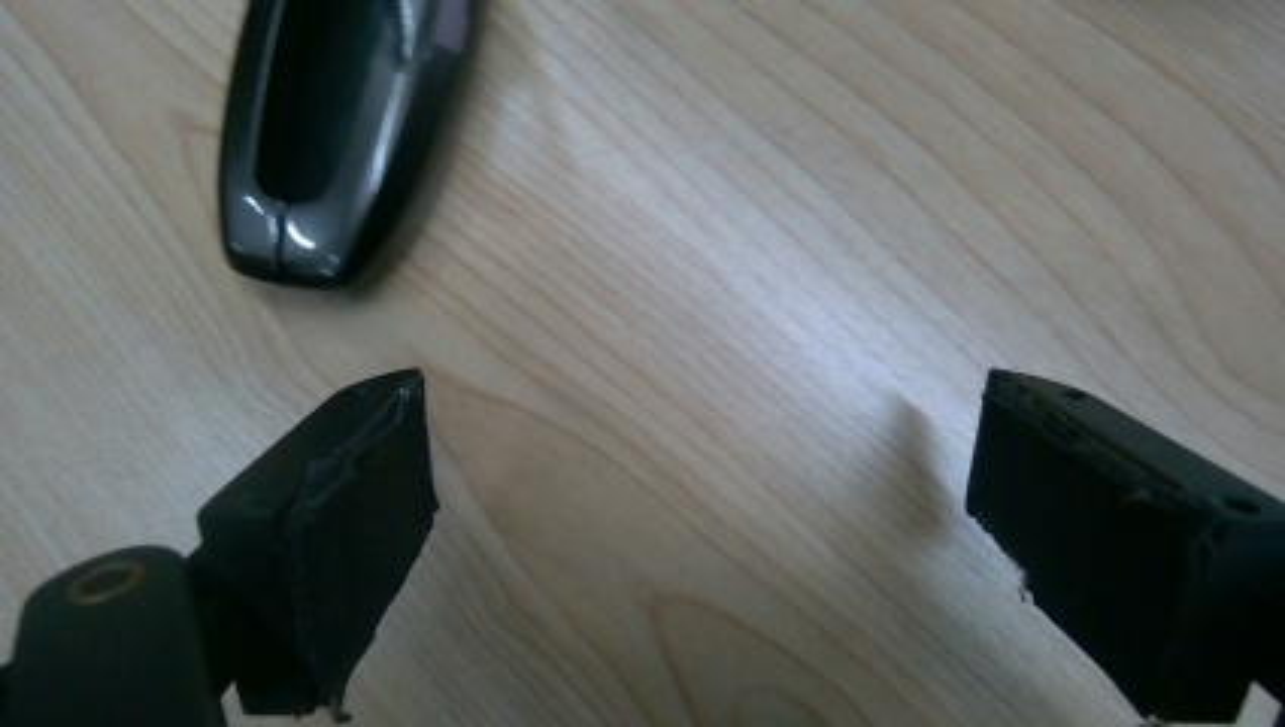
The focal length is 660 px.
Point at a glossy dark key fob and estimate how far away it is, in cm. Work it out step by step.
Pixel: (347, 71)
Edges: (228, 112), (424, 151)
Span in the image = √((424 − 228)² + (151 − 112)²) = 200 px
True span ≈ 3.3 cm
Depth = focal length × true span / span in the image = 660 × 3.3 / 200 = 10.9 cm
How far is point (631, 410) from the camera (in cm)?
11.7
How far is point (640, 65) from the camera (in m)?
0.128
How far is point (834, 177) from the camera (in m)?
0.122
